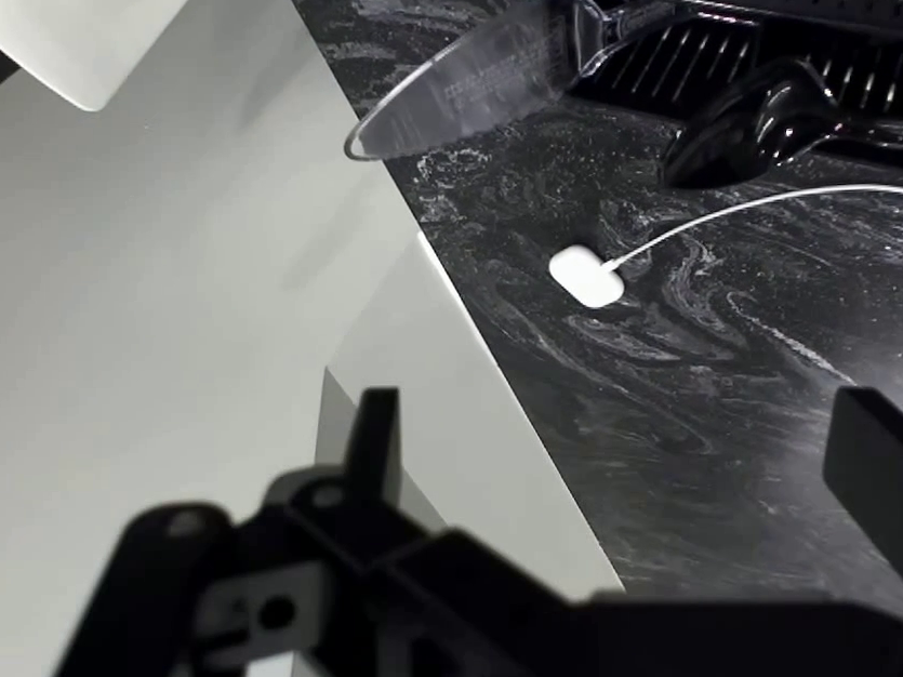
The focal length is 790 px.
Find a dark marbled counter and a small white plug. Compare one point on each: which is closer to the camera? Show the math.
Dark marbled counter: at (682, 456), depth ≈ 83.8 cm
Small white plug: at (588, 277), depth ≈ 65.0 cm
Compare the depths: 65.0 < 83.8
Answer: small white plug
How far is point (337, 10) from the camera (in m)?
0.571
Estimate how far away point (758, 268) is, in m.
0.574
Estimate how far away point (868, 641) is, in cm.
8.9
